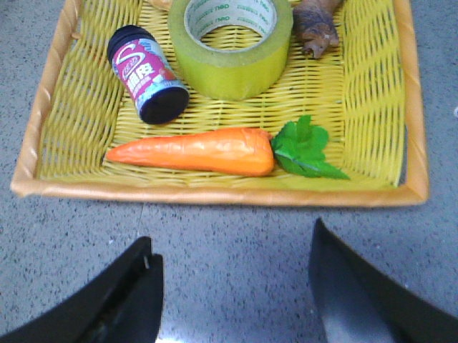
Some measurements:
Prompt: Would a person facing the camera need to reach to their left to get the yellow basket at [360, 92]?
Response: yes

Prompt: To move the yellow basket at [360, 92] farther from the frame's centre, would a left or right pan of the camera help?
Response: left

